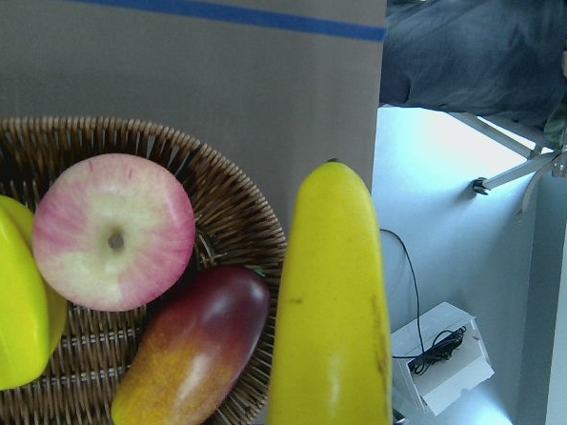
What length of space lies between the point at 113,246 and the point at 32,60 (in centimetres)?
13.8

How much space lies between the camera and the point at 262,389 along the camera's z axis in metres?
0.284

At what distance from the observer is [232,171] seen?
263 mm

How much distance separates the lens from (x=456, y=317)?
1.295m

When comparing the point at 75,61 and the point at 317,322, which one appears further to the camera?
the point at 75,61

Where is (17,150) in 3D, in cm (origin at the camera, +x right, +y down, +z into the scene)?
(-14.7, -3.5, 24.3)

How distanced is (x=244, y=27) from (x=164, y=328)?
202 millimetres

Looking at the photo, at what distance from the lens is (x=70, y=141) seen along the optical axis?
0.246 metres

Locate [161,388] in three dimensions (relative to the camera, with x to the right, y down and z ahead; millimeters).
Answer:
(-68, 98, 245)

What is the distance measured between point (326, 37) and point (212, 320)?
21.0 centimetres

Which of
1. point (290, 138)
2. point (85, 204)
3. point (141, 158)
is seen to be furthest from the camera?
point (290, 138)

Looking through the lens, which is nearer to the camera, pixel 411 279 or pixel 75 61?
pixel 75 61

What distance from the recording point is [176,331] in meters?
0.252

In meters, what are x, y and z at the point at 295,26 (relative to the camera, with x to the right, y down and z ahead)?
(0.009, -0.131, 0.307)

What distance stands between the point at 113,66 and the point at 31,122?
0.071 m

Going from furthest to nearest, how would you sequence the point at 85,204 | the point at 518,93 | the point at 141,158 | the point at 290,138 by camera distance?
the point at 518,93
the point at 290,138
the point at 141,158
the point at 85,204

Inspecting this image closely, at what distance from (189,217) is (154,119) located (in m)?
0.098

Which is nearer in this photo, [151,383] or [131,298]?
[131,298]

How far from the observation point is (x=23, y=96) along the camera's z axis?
0.267 meters

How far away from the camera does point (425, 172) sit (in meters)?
1.267

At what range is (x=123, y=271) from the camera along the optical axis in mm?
218

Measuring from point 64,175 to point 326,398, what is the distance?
6.87 inches

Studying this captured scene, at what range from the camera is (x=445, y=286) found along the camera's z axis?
4.427 ft
